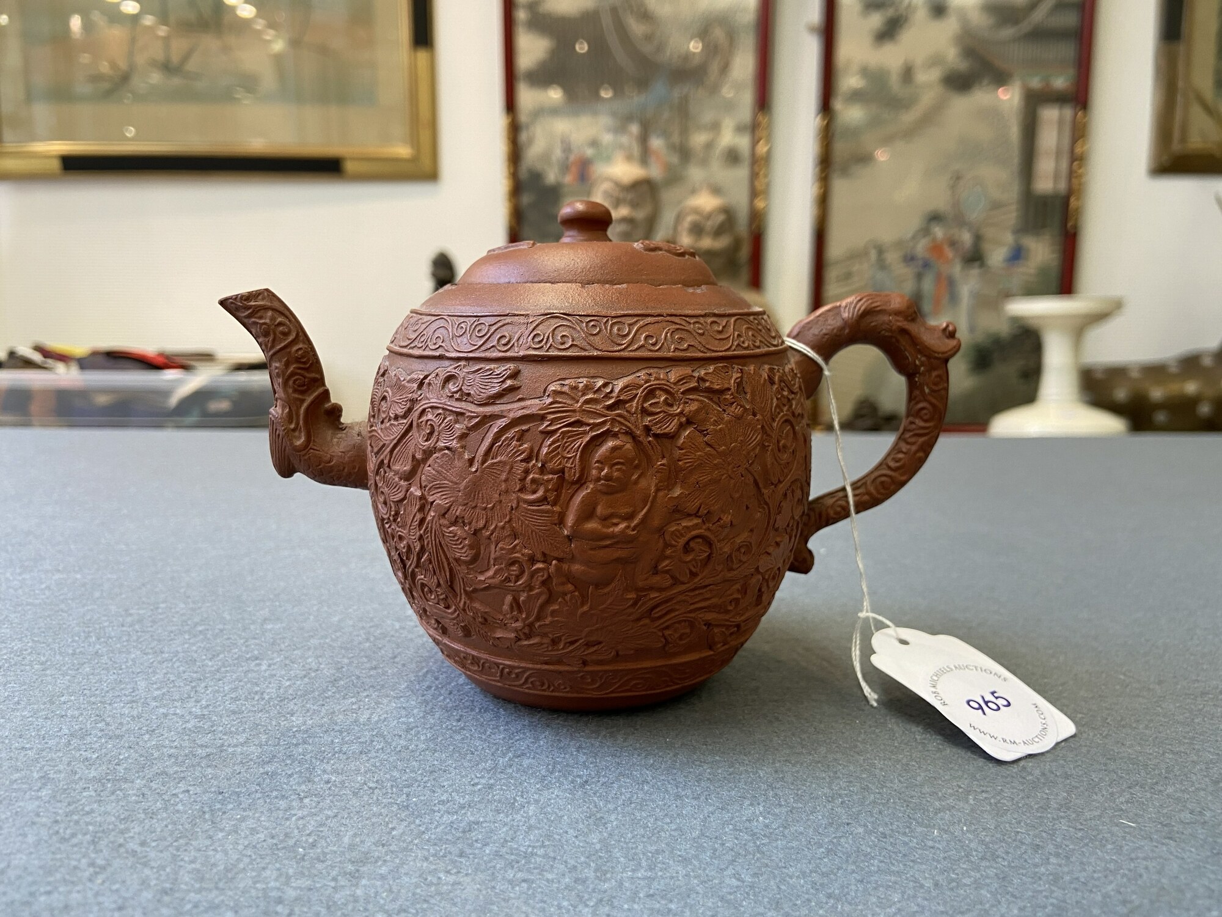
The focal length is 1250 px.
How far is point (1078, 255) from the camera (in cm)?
97.1
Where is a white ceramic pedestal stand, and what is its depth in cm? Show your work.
Position in the image: (1058, 370)
Edge pixels: (1054, 435), (1063, 296)
Size in the image = √((1063 − 1054)² + (435 − 296)²) = 139 px
True size ≈ 9.4 cm
Depth = focal length × true size ÷ size in the image = 1250 × 9.4 ÷ 139 = 84.5 cm
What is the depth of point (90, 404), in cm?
78.1
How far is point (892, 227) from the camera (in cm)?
95.3
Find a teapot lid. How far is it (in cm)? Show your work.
Position in the image: (590, 257)
Edge pixels: (475, 261), (705, 264)
Size in the image = √((705 − 475)² + (264 − 261)²) = 230 px
True size ≈ 5.5 cm
Depth = focal length × true size ÷ size in the image = 1250 × 5.5 ÷ 230 = 29.9 cm
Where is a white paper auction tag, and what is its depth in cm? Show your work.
Position in the image: (970, 691)
Edge pixels: (875, 632), (1056, 742)
Size in the image = √((1056 − 875)² + (742 − 632)²) = 212 px
True size ≈ 5.3 cm
Depth = focal length × true size ÷ size in the image = 1250 × 5.3 ÷ 212 = 31.2 cm
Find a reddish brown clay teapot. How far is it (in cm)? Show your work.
Position in the image: (594, 457)
Edge pixels: (276, 469), (936, 439)
Size in the image = √((936 − 276)² + (469 − 439)²) = 661 px
True size ≈ 15.3 cm
Depth = focal length × true size ÷ size in the image = 1250 × 15.3 ÷ 661 = 28.9 cm
